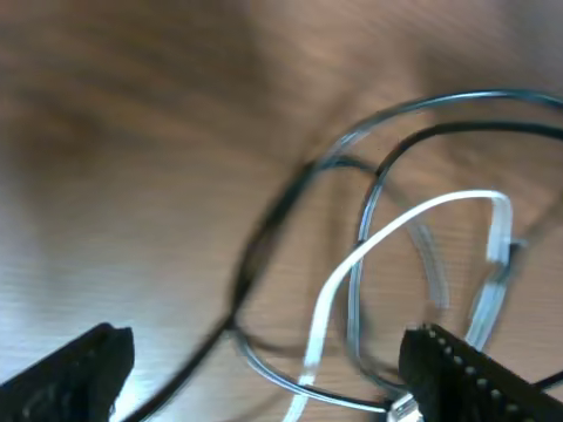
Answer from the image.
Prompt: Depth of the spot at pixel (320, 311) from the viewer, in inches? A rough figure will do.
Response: 8in

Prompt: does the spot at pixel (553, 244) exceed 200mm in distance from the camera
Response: yes

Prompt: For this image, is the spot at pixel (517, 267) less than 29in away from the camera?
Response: yes

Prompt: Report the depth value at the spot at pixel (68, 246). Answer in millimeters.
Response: 147mm

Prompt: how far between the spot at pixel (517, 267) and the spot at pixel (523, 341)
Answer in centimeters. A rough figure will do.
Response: 6cm

